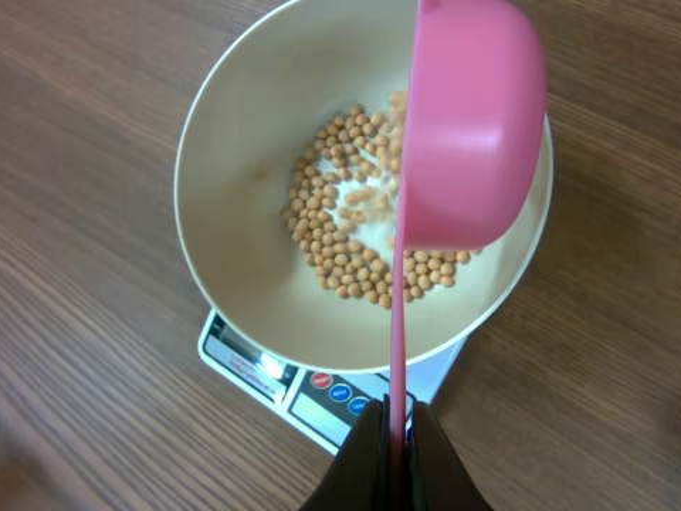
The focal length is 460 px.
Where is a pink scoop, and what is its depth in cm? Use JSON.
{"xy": [477, 77], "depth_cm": 10.4}
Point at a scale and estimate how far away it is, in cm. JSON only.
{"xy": [319, 399], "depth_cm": 27.9}
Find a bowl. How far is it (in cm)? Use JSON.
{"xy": [319, 58], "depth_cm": 23.0}
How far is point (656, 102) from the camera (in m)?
0.260
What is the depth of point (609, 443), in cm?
25.3
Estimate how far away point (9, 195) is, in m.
0.376
